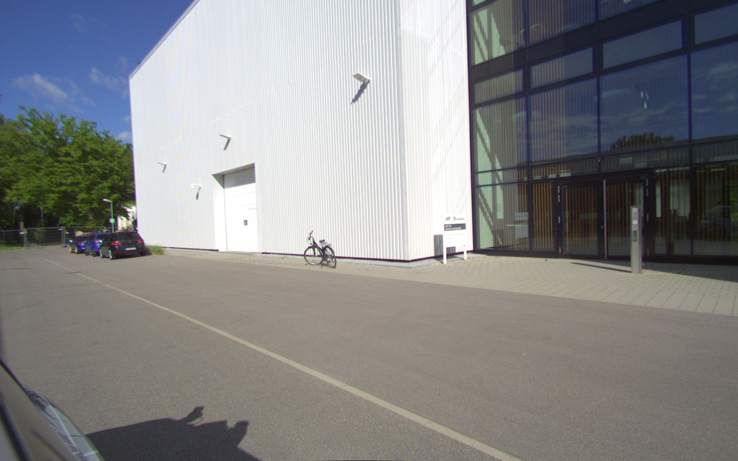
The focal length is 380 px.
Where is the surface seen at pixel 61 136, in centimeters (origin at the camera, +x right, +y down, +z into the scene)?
(-3547, -1055, 4507)

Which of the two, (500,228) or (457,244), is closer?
(457,244)

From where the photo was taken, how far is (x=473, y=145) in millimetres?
14328

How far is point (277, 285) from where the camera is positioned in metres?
9.72

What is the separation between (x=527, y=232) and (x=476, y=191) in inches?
102

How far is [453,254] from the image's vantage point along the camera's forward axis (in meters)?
13.7

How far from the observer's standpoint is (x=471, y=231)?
14339 mm

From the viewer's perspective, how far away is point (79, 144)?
43.2 meters

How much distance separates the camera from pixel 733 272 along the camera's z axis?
834 cm

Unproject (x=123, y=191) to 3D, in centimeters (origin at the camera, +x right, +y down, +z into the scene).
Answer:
(-3013, -468, 4826)

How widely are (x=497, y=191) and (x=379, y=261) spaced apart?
20.8ft

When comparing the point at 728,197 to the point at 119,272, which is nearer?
the point at 728,197

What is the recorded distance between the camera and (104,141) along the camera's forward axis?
48.9m

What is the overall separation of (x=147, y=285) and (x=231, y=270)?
285 centimetres

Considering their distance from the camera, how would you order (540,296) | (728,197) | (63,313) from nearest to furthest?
(540,296)
(63,313)
(728,197)

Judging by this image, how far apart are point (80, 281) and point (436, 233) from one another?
1218 centimetres

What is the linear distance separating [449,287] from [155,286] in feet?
27.4

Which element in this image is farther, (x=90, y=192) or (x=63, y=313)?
(x=90, y=192)

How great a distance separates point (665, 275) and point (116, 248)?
23579 mm

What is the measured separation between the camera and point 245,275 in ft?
38.8

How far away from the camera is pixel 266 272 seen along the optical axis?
1227 cm

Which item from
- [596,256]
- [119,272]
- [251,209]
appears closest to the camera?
[596,256]

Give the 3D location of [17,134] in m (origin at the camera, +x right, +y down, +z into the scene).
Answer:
(-36.01, -9.58, 39.90)
